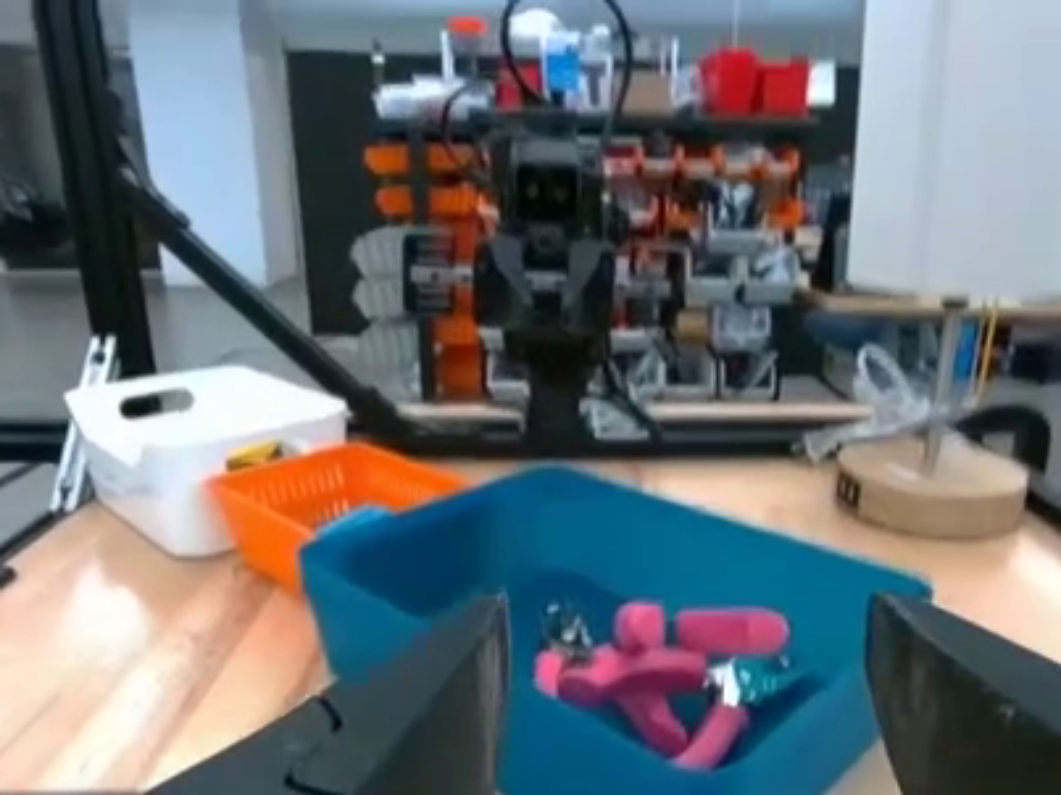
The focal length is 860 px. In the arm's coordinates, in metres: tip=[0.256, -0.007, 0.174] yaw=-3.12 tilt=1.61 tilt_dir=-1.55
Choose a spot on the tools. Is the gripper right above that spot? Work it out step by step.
Tools: pixel (654, 662)
Where the gripper would land: below the picture
Gap right in the picture ≈ 0.011 m
Gap up in the picture ≈ 0.233 m
Picture right, in the arm's axes = (cos(yaw), sin(yaw)) = (cos(-3.12), sin(-3.12)) = (-1.000, -0.022)
Picture up, in the arm's axes = (-sin(yaw), cos(yaw)) = (0.022, -1.000)
Move = gap right * picture right + gap up * picture up = 0.011 * (-1.000, -0.022) + 0.233 * (0.022, -1.000) = (-0.006, -0.233) m
Goal = tip + move = (0.256, -0.007) + (-0.006, -0.233) = (0.250, -0.240) m
Distance to move = sqrt((-0.006)^2 + (-0.233)^2) = 0.233 m
Lined up (within 0.02 m)? 0.233 >= 0.02, so no
